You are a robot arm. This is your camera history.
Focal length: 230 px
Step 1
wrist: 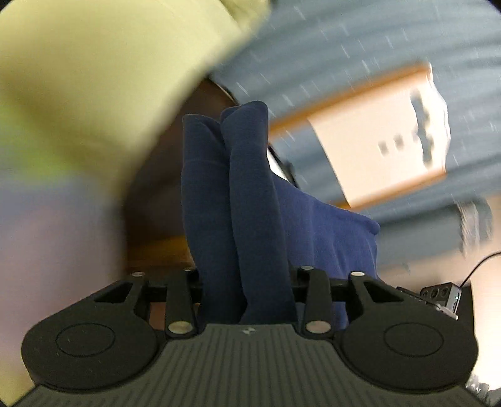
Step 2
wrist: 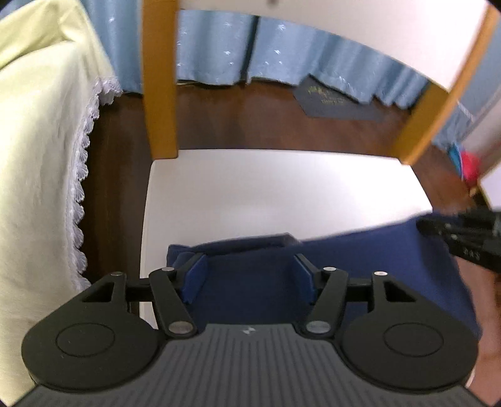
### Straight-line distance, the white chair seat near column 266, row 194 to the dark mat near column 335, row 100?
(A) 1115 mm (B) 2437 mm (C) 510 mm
A

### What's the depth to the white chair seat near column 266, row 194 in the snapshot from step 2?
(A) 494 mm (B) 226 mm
B

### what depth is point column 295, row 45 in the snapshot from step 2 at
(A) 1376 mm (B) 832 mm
B

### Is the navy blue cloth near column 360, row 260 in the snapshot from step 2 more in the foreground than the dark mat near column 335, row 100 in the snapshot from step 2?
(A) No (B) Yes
B

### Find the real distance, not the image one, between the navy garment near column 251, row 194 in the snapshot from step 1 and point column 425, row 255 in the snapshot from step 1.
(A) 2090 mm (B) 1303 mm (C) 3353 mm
A

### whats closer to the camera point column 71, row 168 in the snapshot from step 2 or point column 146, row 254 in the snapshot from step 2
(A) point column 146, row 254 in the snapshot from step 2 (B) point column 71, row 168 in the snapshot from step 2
A

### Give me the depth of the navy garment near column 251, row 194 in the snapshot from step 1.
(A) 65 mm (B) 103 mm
B

